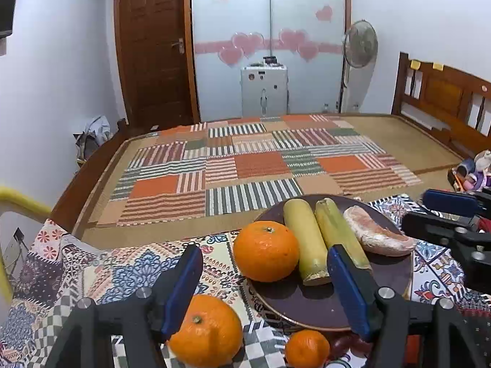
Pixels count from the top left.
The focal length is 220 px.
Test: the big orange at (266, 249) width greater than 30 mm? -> Yes
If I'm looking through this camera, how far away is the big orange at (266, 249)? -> Looks like 189 mm.
